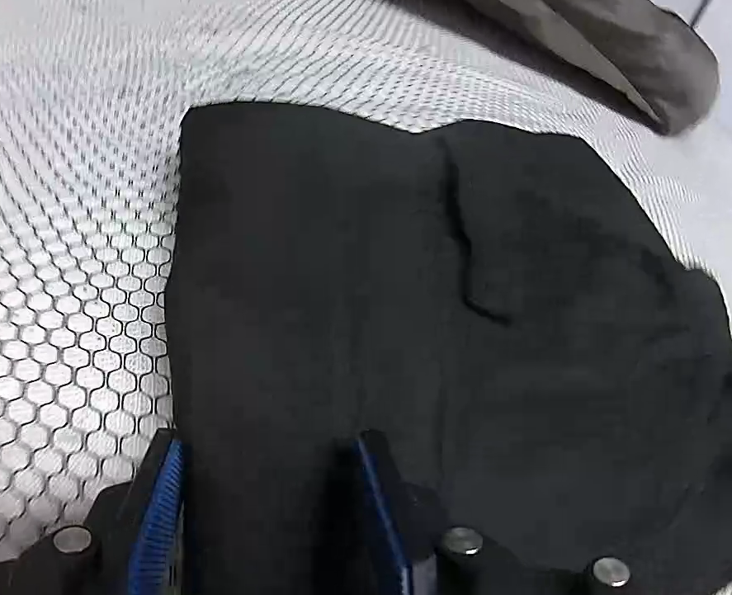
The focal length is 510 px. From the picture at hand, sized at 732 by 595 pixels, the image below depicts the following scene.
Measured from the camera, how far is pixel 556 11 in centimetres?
46.5

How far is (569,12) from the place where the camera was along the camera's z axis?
1.519ft

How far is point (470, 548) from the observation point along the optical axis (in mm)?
75

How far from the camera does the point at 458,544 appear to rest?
0.076 meters

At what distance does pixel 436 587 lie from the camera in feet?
0.229
